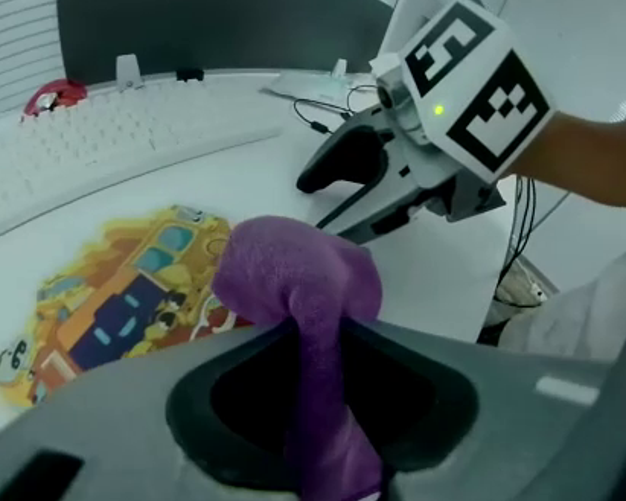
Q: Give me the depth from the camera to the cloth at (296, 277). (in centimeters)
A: Around 11 cm.
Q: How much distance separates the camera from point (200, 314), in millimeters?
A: Looks like 142 mm.
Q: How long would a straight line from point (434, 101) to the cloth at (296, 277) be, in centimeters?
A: It's about 11 cm.
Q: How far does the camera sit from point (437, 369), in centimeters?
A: Estimated at 5 cm.
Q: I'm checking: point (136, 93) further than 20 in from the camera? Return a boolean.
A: False
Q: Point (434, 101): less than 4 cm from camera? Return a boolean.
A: False
